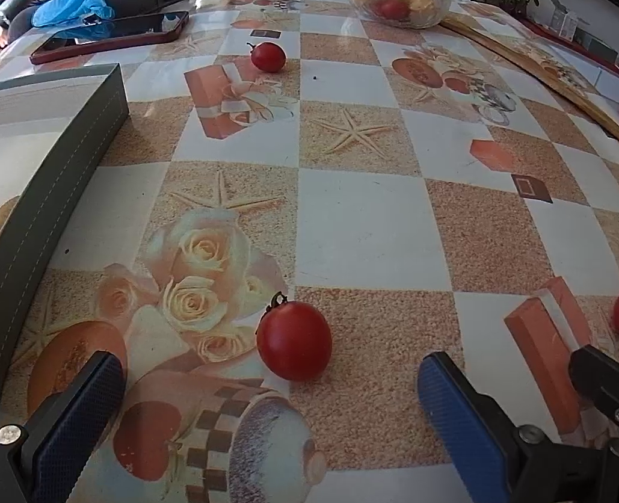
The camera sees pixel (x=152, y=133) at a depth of 185 mm.
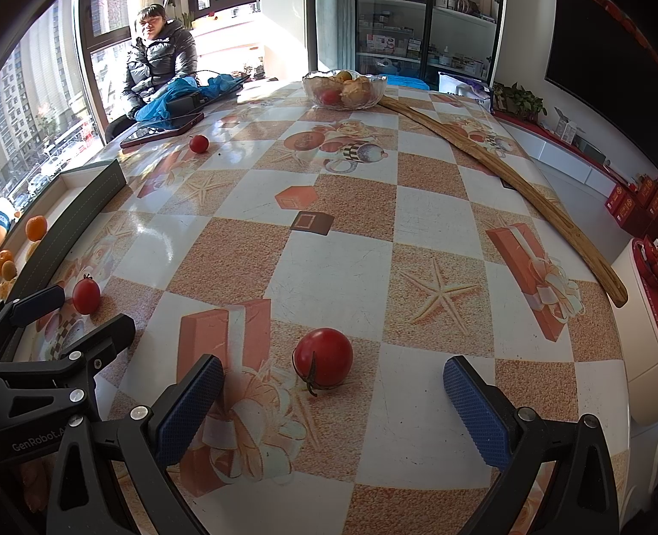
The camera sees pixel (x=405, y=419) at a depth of 94 mm.
